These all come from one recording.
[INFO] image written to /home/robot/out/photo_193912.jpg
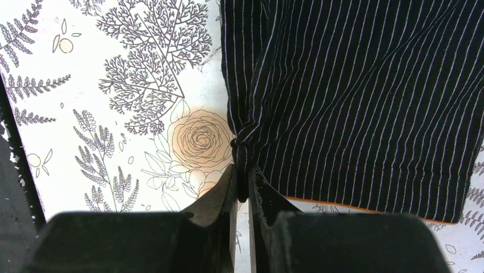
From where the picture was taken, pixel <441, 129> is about 15.0 centimetres away.
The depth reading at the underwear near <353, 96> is 14.5 centimetres.
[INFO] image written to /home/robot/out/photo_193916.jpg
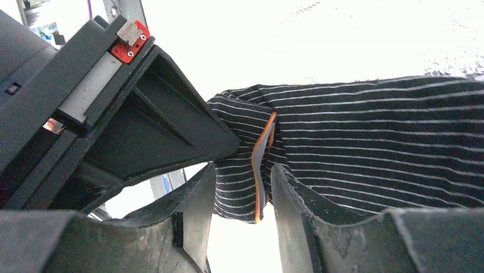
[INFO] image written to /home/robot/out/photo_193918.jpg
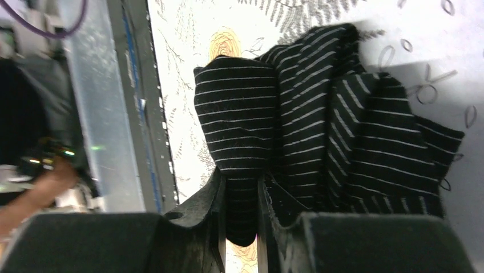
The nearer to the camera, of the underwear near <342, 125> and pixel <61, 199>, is the underwear near <342, 125>.
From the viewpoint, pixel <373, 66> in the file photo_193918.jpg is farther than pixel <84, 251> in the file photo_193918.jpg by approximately 7.3 centimetres.
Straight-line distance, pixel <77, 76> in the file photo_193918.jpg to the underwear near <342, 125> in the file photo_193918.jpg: 69.1 centimetres.
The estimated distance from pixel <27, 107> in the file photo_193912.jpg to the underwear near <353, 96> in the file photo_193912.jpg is 19.0 centimetres.
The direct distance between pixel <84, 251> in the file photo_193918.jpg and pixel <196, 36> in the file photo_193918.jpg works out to 19.2 centimetres.
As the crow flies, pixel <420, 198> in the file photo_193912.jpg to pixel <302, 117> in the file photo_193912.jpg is 9.8 centimetres.
